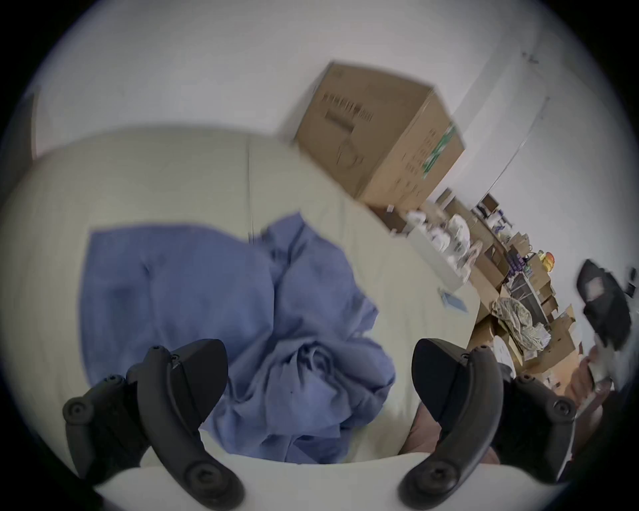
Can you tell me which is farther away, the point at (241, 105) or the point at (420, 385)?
The point at (241, 105)
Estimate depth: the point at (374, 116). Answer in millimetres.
538 mm
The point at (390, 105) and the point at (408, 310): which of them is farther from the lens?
The point at (390, 105)
